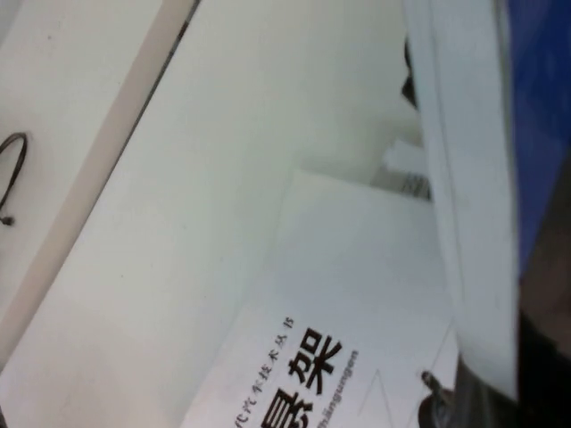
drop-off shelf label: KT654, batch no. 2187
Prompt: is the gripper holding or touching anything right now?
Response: I can't tell, since no gripper fingers are clearly visible and the blurry white and blue object on the right may or may not be held.

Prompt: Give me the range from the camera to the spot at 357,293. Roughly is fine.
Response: 23 cm

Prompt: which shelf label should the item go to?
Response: KT654

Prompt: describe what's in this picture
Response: A white book with black Chinese lettering lies on a pale surface, with a blurry white and blue object close to the camera on the right and a thin black cord at the left edge.

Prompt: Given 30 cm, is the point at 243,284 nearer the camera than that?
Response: no

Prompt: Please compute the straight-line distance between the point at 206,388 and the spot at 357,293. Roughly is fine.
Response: 9 cm

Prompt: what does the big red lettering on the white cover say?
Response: The lettering is black, not red; the clearest large character is 架.

